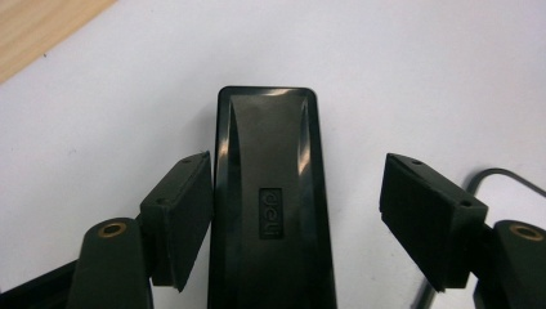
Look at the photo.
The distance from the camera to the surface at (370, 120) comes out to 174 mm.
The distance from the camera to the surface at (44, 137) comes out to 155 mm.
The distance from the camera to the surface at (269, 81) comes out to 178 mm.
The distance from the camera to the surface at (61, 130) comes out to 157 mm.
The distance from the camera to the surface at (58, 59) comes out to 172 mm.
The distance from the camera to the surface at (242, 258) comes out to 113 mm.
